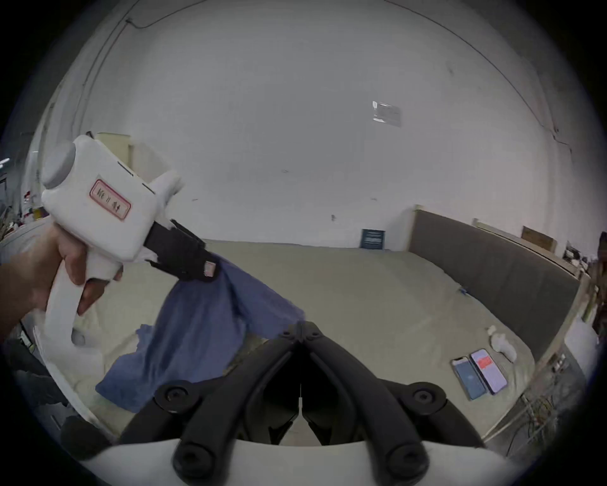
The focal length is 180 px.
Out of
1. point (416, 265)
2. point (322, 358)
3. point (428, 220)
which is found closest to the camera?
point (322, 358)

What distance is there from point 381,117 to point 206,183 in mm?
1307

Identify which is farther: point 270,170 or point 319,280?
point 270,170

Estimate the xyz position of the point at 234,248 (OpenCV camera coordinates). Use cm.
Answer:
(-42.0, 2.9, 104.3)

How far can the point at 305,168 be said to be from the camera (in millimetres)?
1090

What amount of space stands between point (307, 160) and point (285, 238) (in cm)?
53.7

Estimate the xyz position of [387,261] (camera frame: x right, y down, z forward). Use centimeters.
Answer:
(48.5, 10.4, 96.0)

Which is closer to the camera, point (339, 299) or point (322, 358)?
point (322, 358)

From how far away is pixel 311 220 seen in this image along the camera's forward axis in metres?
1.19

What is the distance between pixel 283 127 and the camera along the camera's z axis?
1.00 metres

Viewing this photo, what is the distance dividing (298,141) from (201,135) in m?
0.69

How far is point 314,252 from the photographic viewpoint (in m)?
1.05

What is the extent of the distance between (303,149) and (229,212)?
2.123 ft

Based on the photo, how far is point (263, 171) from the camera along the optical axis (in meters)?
1.08

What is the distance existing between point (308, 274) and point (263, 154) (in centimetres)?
80.8

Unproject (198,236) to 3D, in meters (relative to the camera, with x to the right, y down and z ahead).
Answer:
(-0.782, -0.051, 1.197)

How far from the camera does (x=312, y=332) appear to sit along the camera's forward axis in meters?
0.09

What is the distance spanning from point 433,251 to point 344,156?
811mm

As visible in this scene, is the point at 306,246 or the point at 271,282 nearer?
the point at 271,282

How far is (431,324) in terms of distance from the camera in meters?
0.45

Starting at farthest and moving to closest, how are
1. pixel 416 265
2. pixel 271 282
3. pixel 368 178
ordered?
pixel 368 178 > pixel 416 265 > pixel 271 282

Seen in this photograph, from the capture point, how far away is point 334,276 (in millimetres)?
774

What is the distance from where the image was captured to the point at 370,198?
1.16 metres
